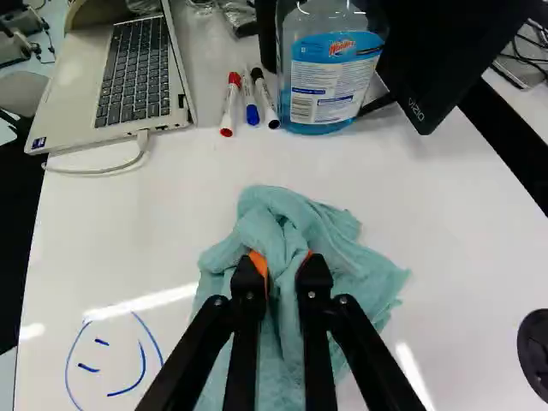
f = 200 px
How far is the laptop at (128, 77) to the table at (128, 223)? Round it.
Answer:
Straight line: 25cm.
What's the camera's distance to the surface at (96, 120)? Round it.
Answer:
Roughly 28cm.
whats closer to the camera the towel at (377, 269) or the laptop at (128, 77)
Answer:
That would be the towel.
